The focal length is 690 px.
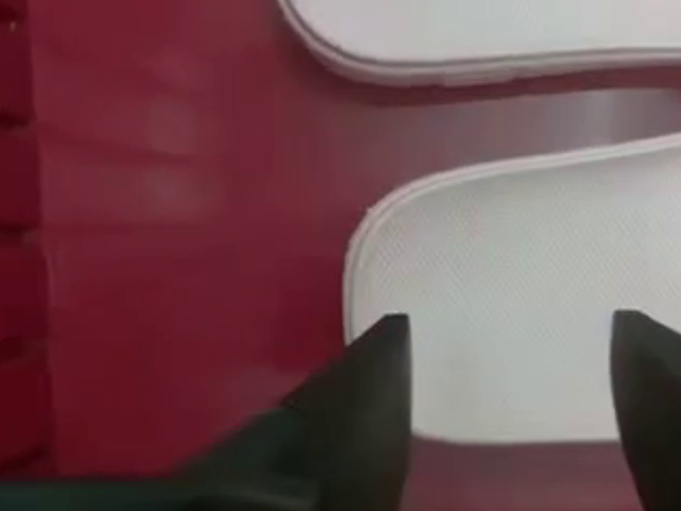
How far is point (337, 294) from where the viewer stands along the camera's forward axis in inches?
8.46

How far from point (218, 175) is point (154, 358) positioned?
2.29 inches

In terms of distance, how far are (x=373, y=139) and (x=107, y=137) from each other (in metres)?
0.080

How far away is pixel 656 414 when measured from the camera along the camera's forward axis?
8.3cm

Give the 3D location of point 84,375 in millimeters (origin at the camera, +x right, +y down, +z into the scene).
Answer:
(-75, 35, 222)

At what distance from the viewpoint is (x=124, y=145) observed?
220 mm

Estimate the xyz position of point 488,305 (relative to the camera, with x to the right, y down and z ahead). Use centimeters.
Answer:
(3.9, 1.3, 18.0)

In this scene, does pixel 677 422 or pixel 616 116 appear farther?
pixel 616 116

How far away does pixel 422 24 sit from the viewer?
18.1 cm

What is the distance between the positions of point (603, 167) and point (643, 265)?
28 millimetres

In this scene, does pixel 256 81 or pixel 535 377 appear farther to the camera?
pixel 256 81

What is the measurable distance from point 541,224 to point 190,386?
0.379ft

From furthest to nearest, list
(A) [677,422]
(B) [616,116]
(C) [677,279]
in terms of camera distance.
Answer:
(B) [616,116] → (C) [677,279] → (A) [677,422]

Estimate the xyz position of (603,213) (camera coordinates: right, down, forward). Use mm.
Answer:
(70, -11, 176)

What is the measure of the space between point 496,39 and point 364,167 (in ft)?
0.187

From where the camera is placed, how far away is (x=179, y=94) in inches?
8.61

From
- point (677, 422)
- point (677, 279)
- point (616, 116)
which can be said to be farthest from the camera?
point (616, 116)

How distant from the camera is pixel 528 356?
0.590 feet

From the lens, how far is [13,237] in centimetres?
21.2

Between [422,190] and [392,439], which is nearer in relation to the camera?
[392,439]

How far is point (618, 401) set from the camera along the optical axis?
0.320 feet

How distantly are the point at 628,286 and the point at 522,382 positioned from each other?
3.8 cm

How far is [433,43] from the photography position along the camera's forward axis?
0.181 m
